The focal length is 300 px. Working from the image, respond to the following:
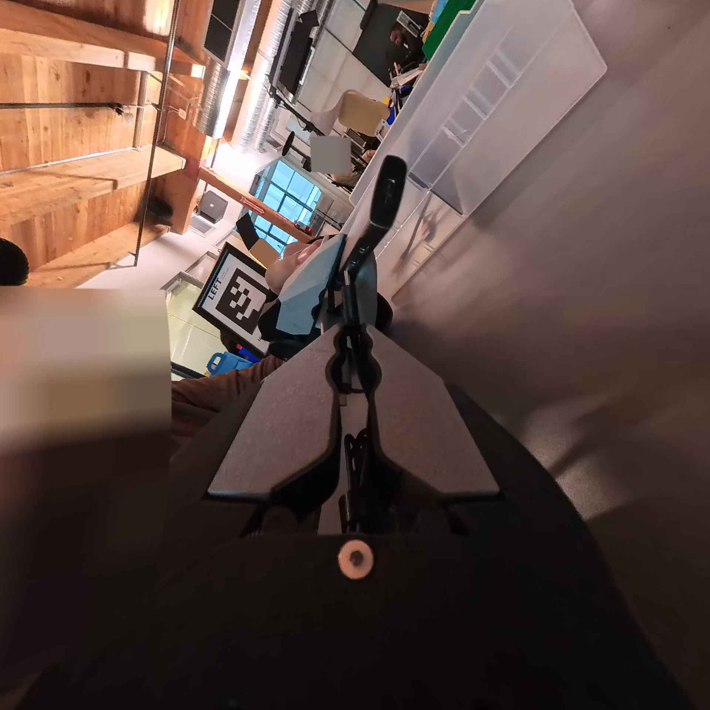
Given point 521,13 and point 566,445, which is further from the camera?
point 521,13

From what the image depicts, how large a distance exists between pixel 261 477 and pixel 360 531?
126 mm

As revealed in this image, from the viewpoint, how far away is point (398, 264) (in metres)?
0.43

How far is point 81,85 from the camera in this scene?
2.94 m

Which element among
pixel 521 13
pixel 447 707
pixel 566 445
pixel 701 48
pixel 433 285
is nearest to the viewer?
pixel 447 707

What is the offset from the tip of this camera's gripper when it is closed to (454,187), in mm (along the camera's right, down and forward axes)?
(94, -144, 129)

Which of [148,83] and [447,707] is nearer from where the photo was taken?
[447,707]

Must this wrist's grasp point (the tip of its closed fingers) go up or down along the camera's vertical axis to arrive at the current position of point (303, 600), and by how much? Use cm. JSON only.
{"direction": "down", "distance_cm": 5.2}

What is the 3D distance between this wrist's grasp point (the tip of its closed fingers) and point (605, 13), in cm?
37.7

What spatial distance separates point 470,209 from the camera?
0.975 ft

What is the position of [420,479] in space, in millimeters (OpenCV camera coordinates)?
(15, 28, 66)

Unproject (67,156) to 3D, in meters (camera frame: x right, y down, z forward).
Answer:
(-3.089, -2.138, 3.205)

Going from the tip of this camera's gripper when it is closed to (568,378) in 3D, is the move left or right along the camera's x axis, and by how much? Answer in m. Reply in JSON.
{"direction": "right", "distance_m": 0.098}

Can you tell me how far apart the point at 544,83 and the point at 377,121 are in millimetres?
1667

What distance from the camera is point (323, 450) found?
7.3 centimetres

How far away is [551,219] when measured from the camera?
0.646 ft

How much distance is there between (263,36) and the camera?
15.150ft

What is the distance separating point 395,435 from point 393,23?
6923 mm

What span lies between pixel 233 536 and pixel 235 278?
38.24 inches

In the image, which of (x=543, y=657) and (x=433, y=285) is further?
(x=433, y=285)

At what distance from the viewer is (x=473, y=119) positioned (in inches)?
9.58

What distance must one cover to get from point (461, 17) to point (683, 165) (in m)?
0.35

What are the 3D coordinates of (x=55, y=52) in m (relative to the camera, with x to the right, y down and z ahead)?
(-2.223, -2.242, 2.210)

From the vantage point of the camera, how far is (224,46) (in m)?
3.35

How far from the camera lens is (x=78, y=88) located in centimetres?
291.4

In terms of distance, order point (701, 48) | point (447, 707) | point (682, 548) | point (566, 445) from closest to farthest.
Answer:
point (447, 707) → point (682, 548) → point (566, 445) → point (701, 48)

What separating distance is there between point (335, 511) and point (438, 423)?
218 mm
